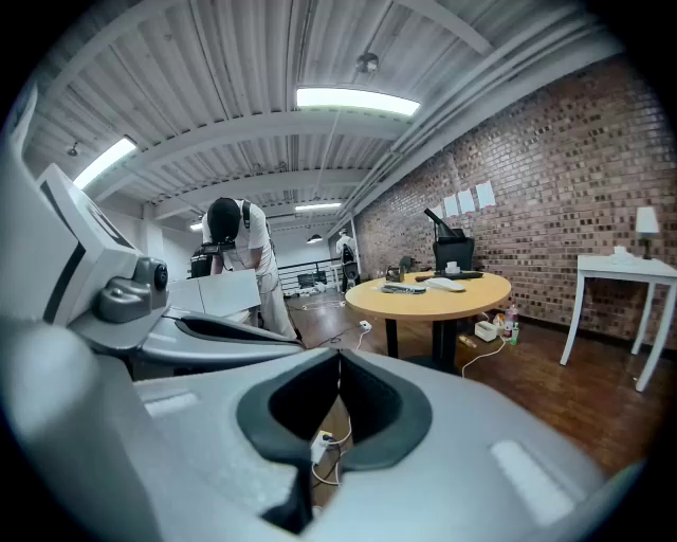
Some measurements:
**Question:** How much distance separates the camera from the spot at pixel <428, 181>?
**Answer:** 2.22 m.

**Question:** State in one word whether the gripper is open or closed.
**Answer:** closed

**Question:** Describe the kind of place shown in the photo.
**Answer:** an indoor industrial-style workspace

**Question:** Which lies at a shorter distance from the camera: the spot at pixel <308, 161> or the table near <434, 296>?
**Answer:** The table near <434, 296>.

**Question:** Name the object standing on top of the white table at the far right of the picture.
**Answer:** a small white lamp

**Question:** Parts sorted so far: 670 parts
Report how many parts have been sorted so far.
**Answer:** 670 parts

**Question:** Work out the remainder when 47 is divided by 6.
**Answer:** 5

